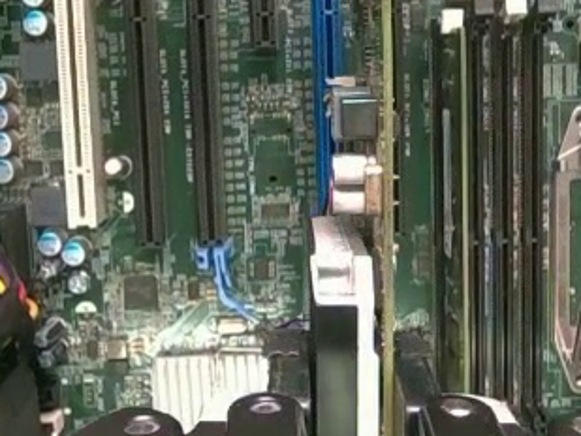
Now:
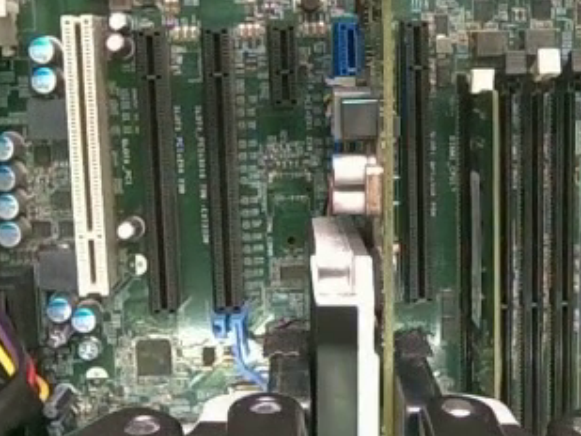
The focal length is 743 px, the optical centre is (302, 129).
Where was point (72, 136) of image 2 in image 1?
[62, 76]
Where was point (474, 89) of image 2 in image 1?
[445, 29]
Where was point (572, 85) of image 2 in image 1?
[539, 27]
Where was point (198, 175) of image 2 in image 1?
[183, 116]
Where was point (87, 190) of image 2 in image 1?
[76, 128]
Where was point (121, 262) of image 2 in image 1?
[109, 199]
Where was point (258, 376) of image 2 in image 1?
[241, 307]
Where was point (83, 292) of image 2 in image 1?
[72, 225]
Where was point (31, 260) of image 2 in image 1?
[23, 198]
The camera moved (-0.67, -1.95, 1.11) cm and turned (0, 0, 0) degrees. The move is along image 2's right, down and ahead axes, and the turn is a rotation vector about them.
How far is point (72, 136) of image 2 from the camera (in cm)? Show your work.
Match in image 1: (62, 76)
Lens distortion: small
Without the rotation = (62, 76) rotated by (0, 0, 0) degrees = (62, 76)
Disparity in y = 76 - 136 = -60 px
Pixels from centre = 76 - 129 = -53 px
Depth = (focal length * move down - pixels from centre * move ahead) / disparity = (743 * (-1.95) - (-53) * 1.11) / (-60) = (-1448.85 - (-58.83)) / (-60) = -1390.02 / (-60) = 23.2 cm
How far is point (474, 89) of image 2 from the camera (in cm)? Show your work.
Match in image 1: (445, 29)
Lens distortion: small
Without the rotation = (445, 29) rotated by (0, 0, 0) degrees = (445, 29)
Disparity in y = 29 - 89 = -60 px
Pixels from centre = 29 - 129 = -100 px
Depth = (focal length * move down - pixels from centre * move ahead) / disparity = (743 * (-1.95) - (-100) * 1.11) / (-60) = (-1448.85 - (-111)) / (-60) = -1337.85 / (-60) = 22.3 cm
